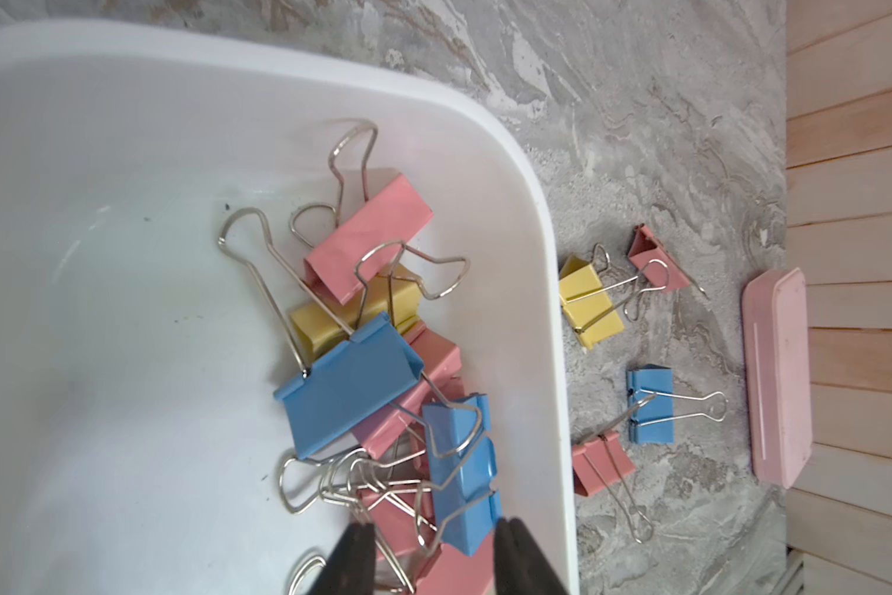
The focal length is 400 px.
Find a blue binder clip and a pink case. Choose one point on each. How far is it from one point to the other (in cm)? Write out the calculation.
Blue binder clip: pixel (340, 388), depth ≈ 13.8 cm
Pink case: pixel (775, 322), depth ≈ 36.8 cm
Offset in the image plane ≈ 35.1 cm
Depth offset = 36.8 − 13.8 = 23.0 cm
Straight-line distance = √(offset in the image plane² + depth offset²) = √(35.1² + 23.0²) = 42.0 cm
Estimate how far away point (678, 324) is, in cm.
32.1
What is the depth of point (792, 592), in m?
0.502
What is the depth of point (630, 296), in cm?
27.9
